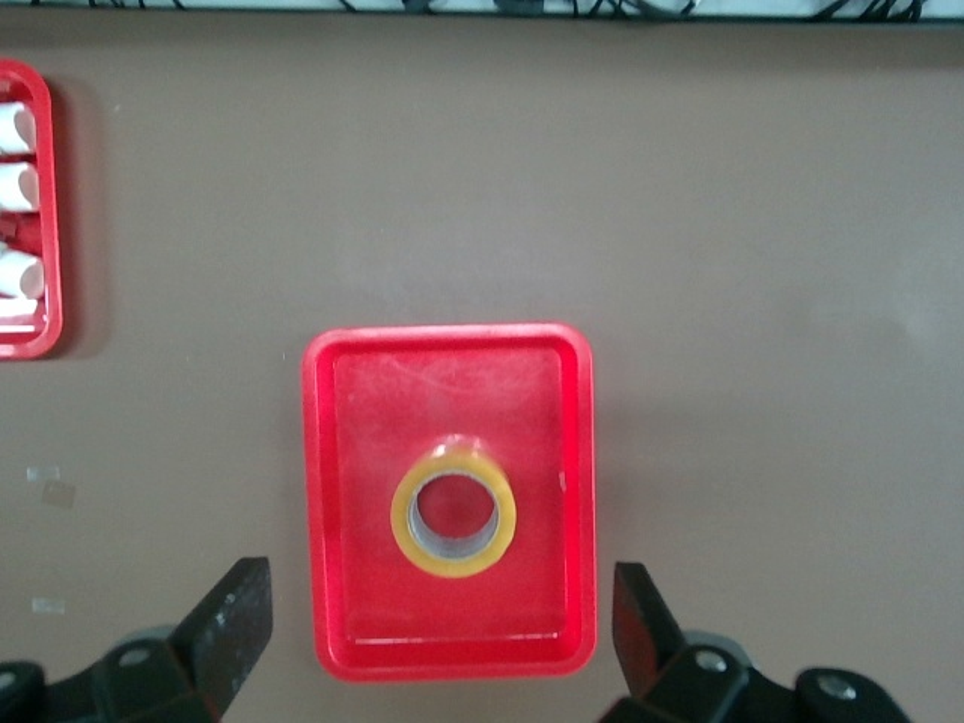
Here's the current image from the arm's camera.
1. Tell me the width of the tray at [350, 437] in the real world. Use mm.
269 millimeters
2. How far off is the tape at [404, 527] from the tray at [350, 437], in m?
0.105 meters
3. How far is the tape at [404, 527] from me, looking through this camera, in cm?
52.0 centimeters
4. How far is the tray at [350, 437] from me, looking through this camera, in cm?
56.4 centimeters
